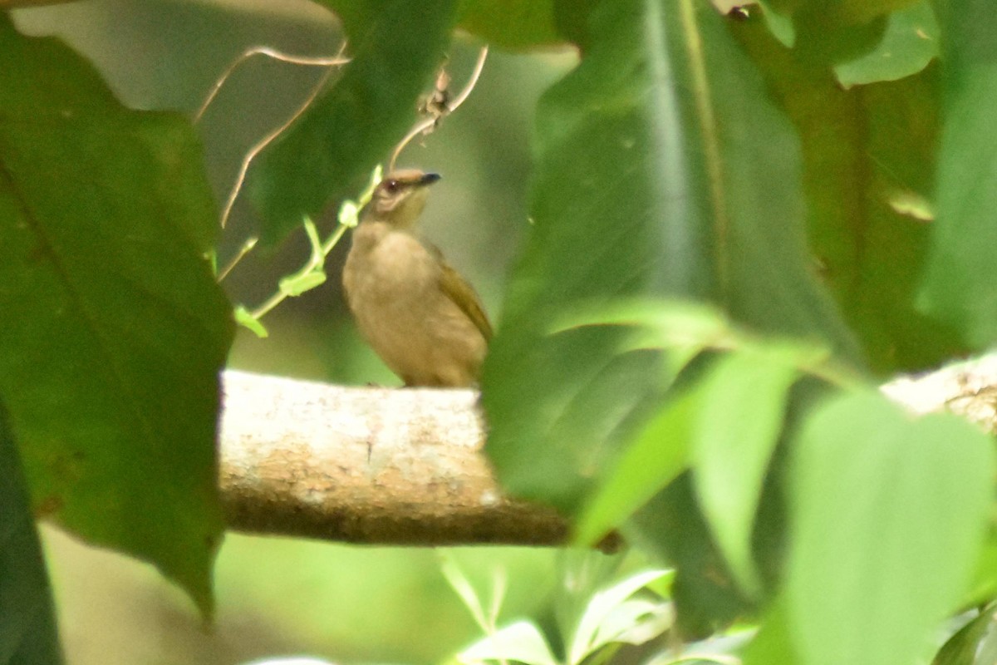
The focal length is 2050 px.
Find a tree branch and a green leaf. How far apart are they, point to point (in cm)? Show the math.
Tree branch: at (367, 465), depth ≈ 84.7 cm
Green leaf: at (863, 194), depth ≈ 75.0 cm
Offset in the image plane ≈ 21.5 cm
Depth offset = 84.7 - 75.0 = 9.7 cm
Total distance = √(offset in the image plane² + depth offset²) = √(21.5² + 9.7²) = 23.6 cm
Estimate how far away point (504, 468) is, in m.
0.565
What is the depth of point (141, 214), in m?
0.669
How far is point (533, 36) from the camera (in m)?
0.752
